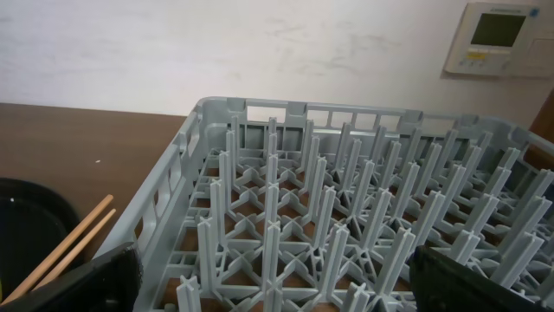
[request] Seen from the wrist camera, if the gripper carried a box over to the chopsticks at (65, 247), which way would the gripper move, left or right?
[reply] left
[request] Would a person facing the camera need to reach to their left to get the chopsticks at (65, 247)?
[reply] no
